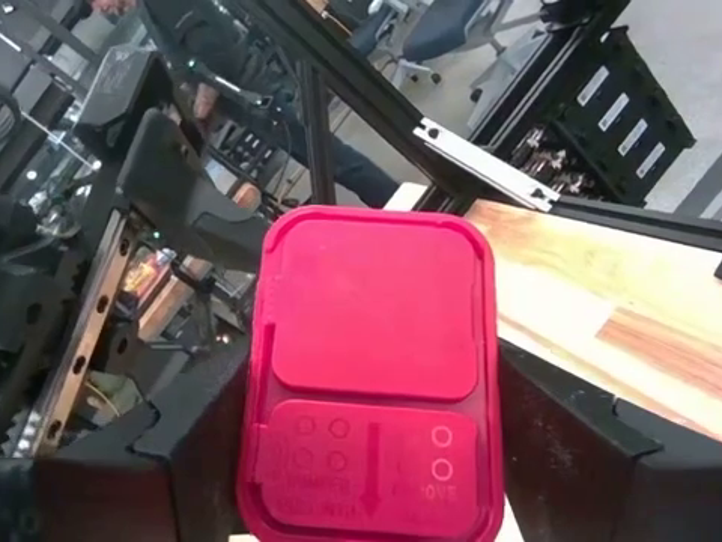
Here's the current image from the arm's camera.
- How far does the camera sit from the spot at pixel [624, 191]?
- Its depth is about 23.4in.
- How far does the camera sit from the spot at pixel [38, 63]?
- Its depth is about 150.2in.
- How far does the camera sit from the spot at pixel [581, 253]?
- Its depth is about 15.4in.
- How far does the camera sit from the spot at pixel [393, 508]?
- Its depth is about 3.1in.
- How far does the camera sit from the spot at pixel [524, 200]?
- Its depth is about 18.4in.
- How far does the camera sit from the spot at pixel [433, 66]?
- Its depth is about 131.1in.
